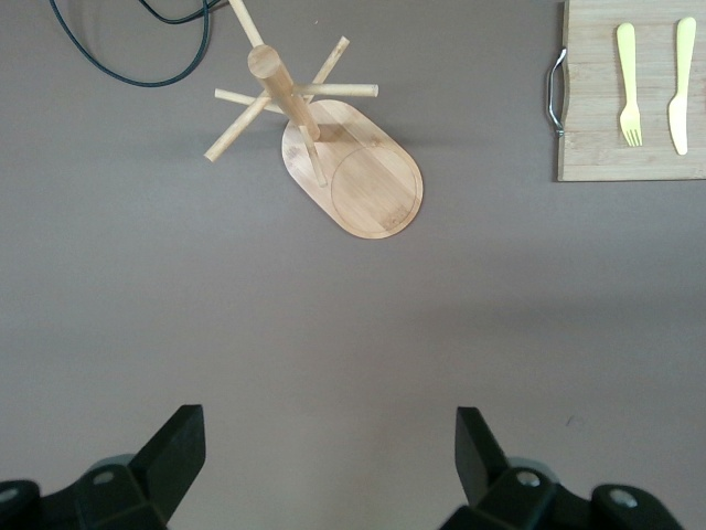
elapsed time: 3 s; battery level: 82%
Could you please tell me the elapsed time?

3 s

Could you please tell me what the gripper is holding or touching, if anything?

Nothing

Kindly provide the distance between point (x=280, y=366) and the rack @ (x=353, y=165).

roughly 31.4 cm

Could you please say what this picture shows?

Two black gripper fingers face a grey surface with a wooden peg stand on an oval base, a dark cable, and a wooden board holding a pale yellow-green fork and knife.

What is the distance between the camera and the rack @ (x=353, y=165)?

roughly 59.4 cm

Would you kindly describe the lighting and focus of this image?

The lighting is soft and somewhat dim, and the image is reasonably in focus.

